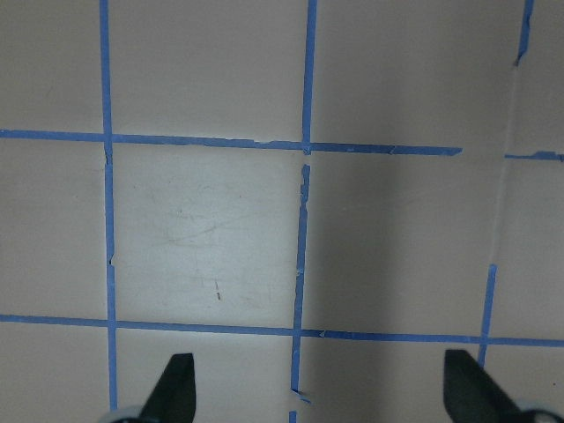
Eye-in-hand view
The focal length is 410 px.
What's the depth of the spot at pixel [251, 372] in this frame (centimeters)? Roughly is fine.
approximately 54 cm
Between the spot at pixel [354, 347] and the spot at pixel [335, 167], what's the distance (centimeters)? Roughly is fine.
approximately 23 cm
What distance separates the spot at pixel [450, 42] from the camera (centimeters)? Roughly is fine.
approximately 47 cm
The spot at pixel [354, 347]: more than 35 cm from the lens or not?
yes
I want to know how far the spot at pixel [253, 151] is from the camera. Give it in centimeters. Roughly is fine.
approximately 49 cm
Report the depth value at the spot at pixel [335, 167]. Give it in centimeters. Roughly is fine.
approximately 49 cm
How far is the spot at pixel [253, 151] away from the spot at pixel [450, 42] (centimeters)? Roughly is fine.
approximately 26 cm
